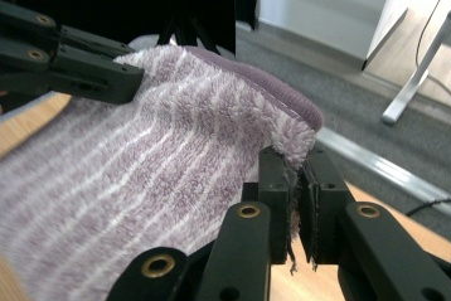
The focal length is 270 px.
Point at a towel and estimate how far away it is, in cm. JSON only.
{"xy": [121, 183], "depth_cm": 16.0}
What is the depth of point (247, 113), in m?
0.12
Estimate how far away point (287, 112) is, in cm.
10.9
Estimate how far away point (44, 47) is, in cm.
14.5
